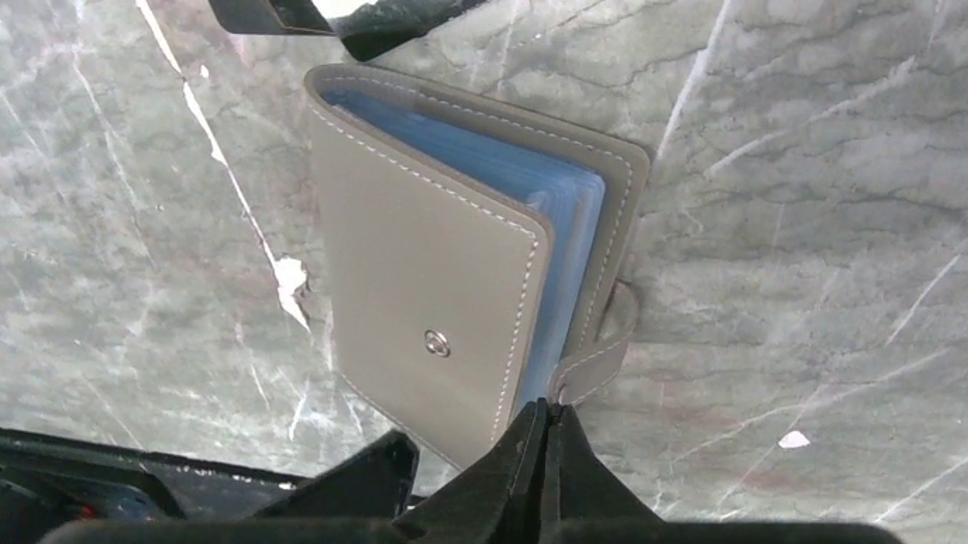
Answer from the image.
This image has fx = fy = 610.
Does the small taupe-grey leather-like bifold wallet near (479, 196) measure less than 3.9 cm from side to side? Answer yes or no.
No
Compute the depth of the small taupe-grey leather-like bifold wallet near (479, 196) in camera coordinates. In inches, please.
~4.8 in
